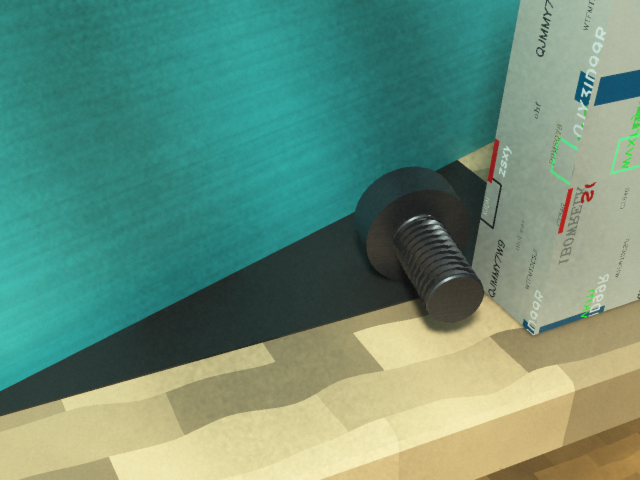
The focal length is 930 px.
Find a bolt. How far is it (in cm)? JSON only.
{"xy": [420, 239], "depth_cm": 30.8}
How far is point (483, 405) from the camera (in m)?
0.284
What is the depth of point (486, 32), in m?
0.387
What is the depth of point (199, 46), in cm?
27.5
